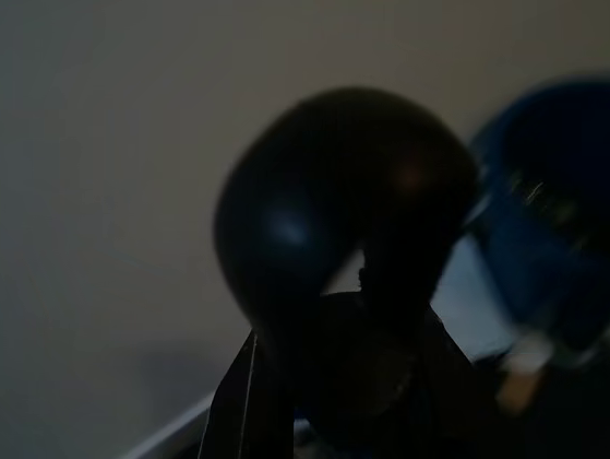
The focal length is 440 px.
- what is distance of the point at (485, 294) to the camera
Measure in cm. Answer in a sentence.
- The point at (485, 294) has a depth from the camera of 61.2 cm.
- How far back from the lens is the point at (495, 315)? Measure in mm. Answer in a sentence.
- The depth of the point at (495, 315) is 601 mm.
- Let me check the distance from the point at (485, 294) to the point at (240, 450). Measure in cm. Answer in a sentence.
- Taking depth into account, the point at (485, 294) and the point at (240, 450) are 60.9 cm apart.
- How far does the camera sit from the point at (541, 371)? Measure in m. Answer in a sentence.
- The point at (541, 371) has a depth from the camera of 0.582 m.
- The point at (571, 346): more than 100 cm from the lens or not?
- No
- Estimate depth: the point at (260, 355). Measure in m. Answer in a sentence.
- The camera is separated from the point at (260, 355) by 0.077 m.
